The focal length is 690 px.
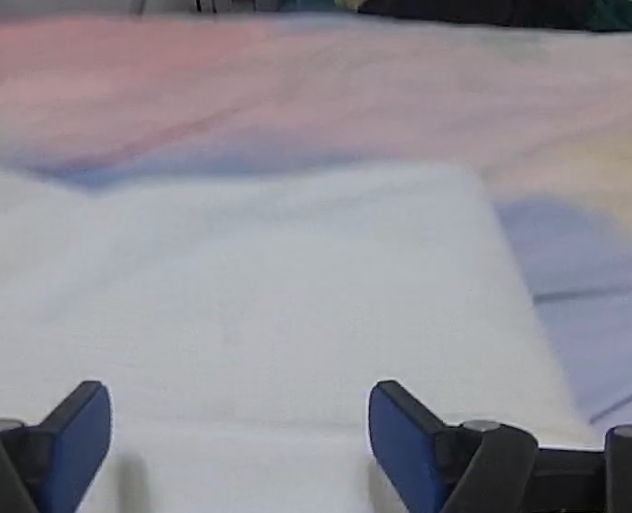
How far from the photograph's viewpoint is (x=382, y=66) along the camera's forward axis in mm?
531

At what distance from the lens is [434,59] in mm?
547

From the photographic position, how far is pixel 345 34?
0.591 m

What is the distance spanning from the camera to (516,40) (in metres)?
0.592

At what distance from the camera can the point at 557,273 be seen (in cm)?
30.5
